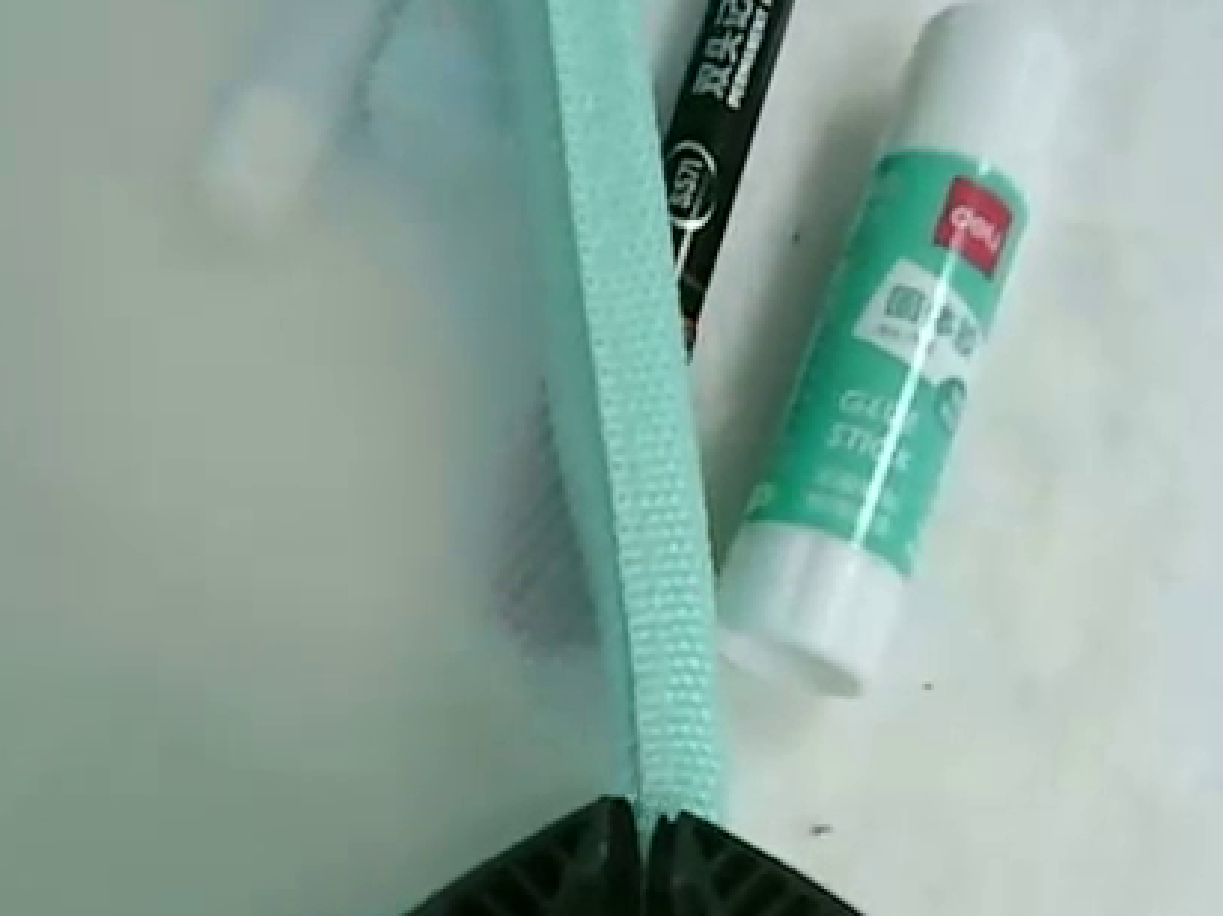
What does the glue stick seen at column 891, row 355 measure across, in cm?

About 1.9 centimeters across.

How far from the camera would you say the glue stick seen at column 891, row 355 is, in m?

About 0.152 meters.

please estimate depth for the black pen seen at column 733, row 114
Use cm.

I'd estimate 16.6 centimeters.

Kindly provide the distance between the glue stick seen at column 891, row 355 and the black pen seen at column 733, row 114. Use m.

Estimated: 0.040 meters.

